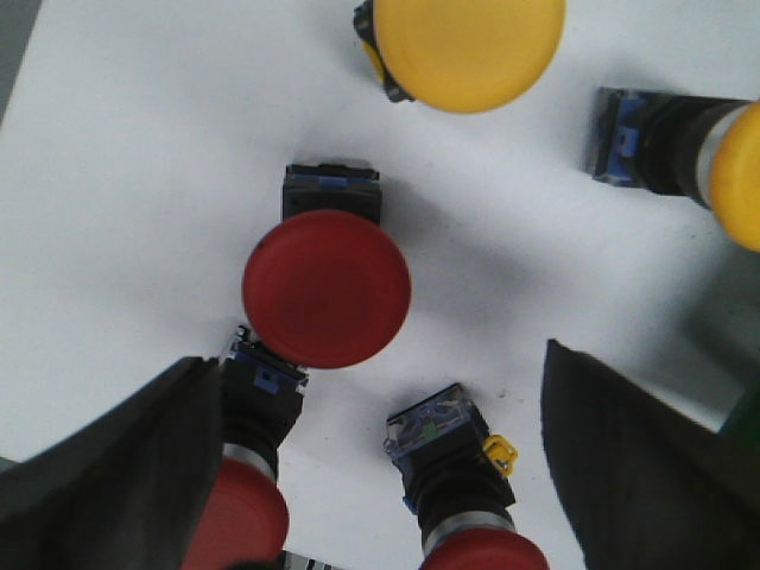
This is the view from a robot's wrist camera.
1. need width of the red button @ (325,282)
Best guess: 3.8 cm.
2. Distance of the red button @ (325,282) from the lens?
Somewhere near 13.2 cm.
